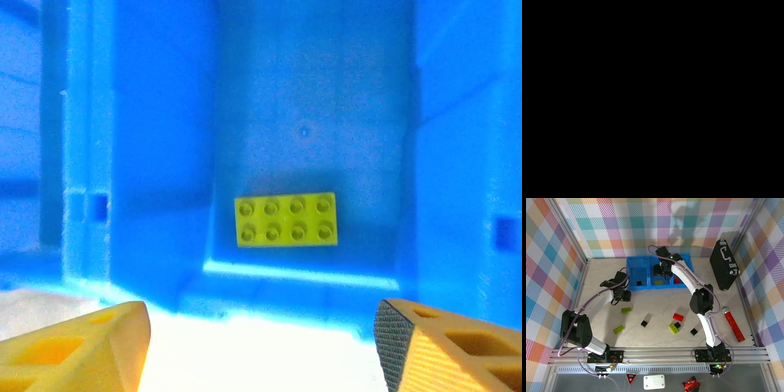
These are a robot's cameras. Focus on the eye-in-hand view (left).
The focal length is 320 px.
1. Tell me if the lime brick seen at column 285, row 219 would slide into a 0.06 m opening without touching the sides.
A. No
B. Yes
B
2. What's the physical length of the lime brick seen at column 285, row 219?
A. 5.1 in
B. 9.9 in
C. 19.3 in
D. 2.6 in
D
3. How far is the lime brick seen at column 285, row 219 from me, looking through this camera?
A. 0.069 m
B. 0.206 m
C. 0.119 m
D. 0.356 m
B
